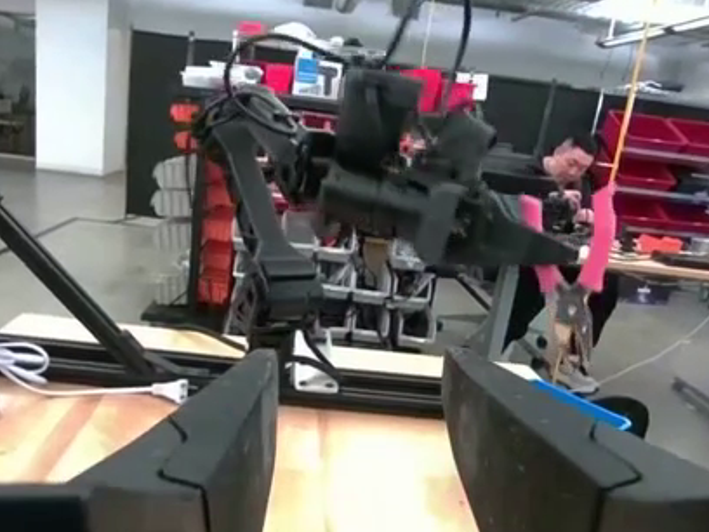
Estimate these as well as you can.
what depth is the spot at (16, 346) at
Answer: It's 59.4 centimetres away.
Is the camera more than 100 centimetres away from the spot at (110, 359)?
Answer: nope
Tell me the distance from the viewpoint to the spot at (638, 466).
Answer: It's about 6.5 centimetres away.
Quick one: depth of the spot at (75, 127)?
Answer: Close to 514.3 centimetres.
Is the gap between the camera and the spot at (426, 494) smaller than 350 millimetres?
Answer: nope
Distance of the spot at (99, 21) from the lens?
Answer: Its depth is about 500.0 centimetres.
